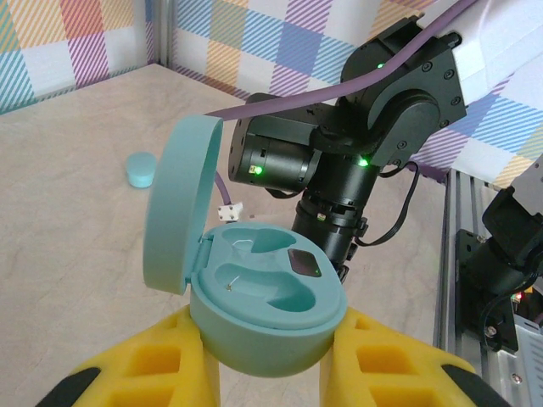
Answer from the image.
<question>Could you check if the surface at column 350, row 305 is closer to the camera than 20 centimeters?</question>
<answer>no</answer>
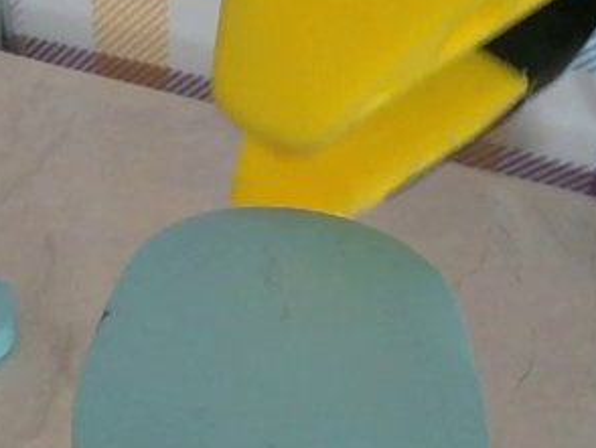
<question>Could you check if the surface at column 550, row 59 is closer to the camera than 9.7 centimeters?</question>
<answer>no</answer>
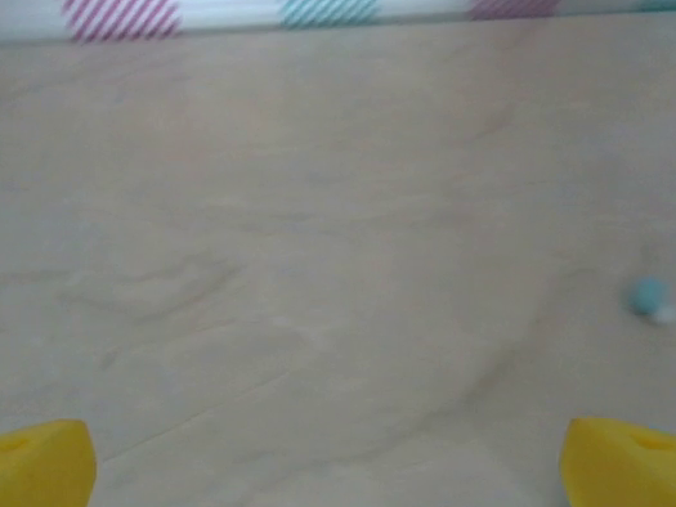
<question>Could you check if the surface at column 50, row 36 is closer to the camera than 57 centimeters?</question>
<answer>yes</answer>
